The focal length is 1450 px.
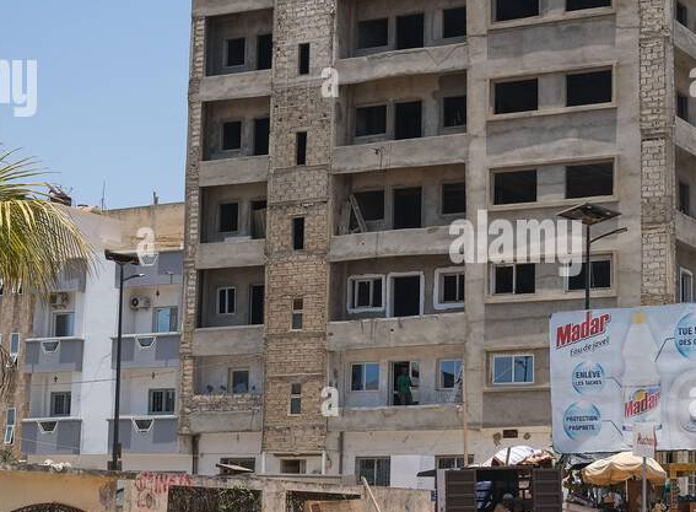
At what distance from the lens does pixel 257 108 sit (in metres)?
61.0

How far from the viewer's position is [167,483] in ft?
106

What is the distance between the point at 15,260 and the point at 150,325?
4863 centimetres

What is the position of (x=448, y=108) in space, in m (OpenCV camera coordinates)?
(3.96, -5.80, 57.22)

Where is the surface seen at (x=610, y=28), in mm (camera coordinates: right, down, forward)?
(9632, -8366, 52900)

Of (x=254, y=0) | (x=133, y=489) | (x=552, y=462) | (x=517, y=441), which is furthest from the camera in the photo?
(x=254, y=0)

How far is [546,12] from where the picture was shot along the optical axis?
5431 cm

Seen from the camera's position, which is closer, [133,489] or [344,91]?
[133,489]

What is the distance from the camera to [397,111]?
58.2m

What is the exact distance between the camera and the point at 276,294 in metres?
58.0

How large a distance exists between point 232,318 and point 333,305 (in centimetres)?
535

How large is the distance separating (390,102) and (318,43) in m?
3.72

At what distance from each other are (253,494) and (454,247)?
20286 mm

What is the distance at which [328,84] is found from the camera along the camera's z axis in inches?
2275

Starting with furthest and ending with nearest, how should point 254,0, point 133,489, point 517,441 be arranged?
point 254,0, point 517,441, point 133,489

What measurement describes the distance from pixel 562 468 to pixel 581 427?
1.15 meters

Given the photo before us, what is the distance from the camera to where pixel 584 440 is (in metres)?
36.7

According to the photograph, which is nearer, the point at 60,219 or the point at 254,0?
the point at 60,219

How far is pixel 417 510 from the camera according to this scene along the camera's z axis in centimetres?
4268

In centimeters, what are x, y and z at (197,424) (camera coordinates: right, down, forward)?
(-604, 679, 5941)

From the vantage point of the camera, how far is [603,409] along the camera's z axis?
3661cm

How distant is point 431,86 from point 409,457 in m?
14.6

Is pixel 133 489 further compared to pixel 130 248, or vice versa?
pixel 130 248
